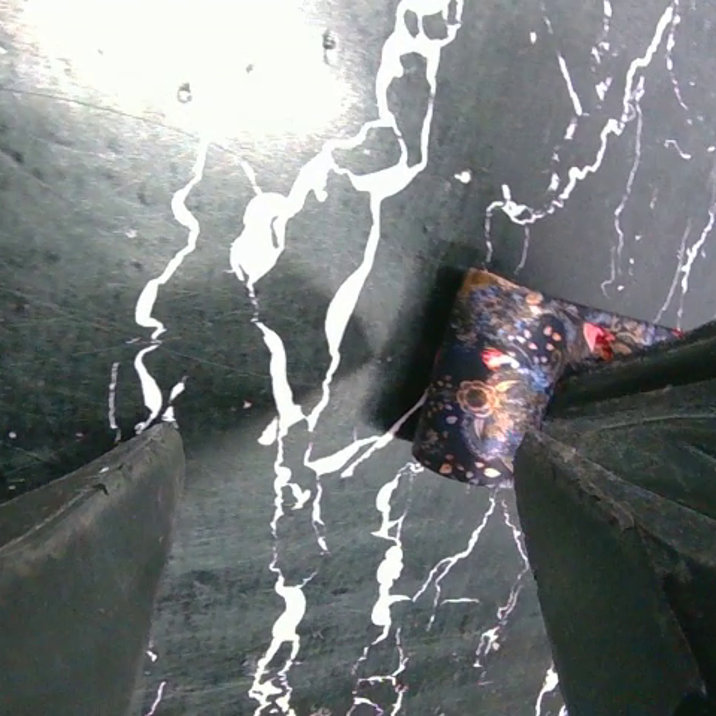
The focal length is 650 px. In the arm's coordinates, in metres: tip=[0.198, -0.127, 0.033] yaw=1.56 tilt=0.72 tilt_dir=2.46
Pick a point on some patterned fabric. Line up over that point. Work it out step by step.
Patterned fabric: at (524, 336)
Where the gripper would land: (307, 408)
Gap right in the image ~ 0.051 m
Gap up in the image ~ 0.019 m
Image right, in the arm's axes = (cos(yaw), sin(yaw)) = (cos(1.56), sin(1.56)) = (0.011, 1.000)
Image up, in the arm's axes = (-sin(yaw), cos(yaw)) = (-1.000, 0.011)
Move = gap right * image right + gap up * image up = 0.051 * (0.011, 1.000) + 0.019 * (-1.000, 0.011) = (-0.018, 0.051) m
New position = tip + move = (0.198, -0.127) + (-0.018, 0.051) = (0.180, -0.076) m
Length of the move = sqrt((-0.018)**2 + 0.051**2) = 0.054 m
Lined up to begin with (within 0.02 m)? 0.054 >= 0.02, so no
